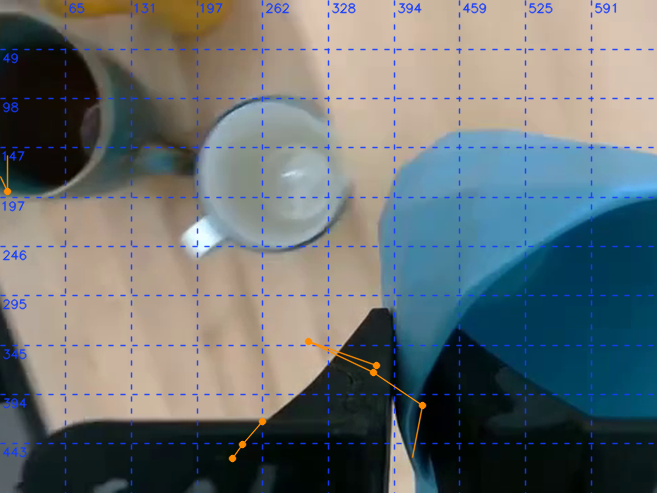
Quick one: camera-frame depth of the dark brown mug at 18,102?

Approximately 11.6 inches

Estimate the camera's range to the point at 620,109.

Approximately 7.7 inches

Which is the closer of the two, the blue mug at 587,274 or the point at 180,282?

The blue mug at 587,274

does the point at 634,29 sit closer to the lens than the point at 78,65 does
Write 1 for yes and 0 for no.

1

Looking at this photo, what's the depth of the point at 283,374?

Approximately 14.6 inches

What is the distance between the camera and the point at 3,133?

Approximately 11.4 inches

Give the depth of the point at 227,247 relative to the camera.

Approximately 14.3 inches

